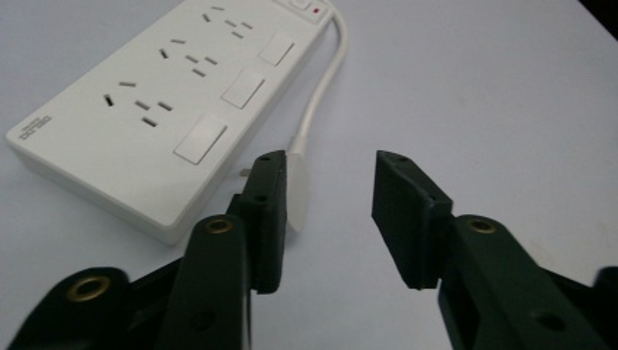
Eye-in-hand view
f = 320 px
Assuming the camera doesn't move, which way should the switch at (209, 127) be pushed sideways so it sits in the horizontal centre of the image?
right
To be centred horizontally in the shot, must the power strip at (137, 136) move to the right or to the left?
right
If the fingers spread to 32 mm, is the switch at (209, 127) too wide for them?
nope
